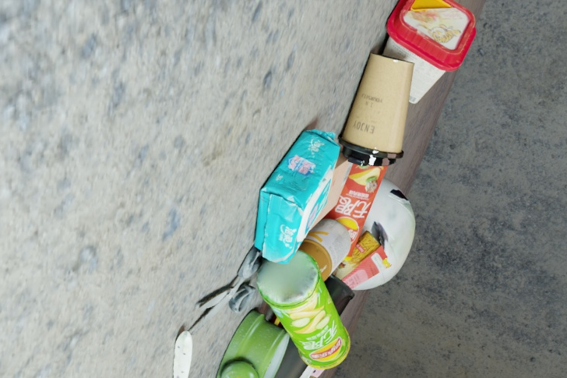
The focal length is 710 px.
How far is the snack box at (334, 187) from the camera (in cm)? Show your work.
Edges: (342, 153), (310, 230)
Physical size across the line of sight ≈ 11.5 cm
Size in the image = √((342 − 310)² + (230 − 153)²) = 83 px
Distance = focal length × physical size ÷ size in the image = 710 × 11.5 ÷ 83 = 98.4 cm
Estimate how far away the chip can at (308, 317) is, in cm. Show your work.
Edges: (281, 263), (329, 369)
Physical size across the line of sight ≈ 14.1 cm
Size in the image = √((329 − 281)² + (369 − 263)²) = 116 px
Distance = focal length × physical size ÷ size in the image = 710 × 14.1 ÷ 116 = 86.3 cm
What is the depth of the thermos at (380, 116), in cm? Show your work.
Edges: (382, 55), (368, 165)
Physical size across the line of sight ≈ 15.0 cm
Size in the image = √((382 − 368)² + (165 − 55)²) = 111 px
Distance = focal length × physical size ÷ size in the image = 710 × 15.0 ÷ 111 = 95.9 cm
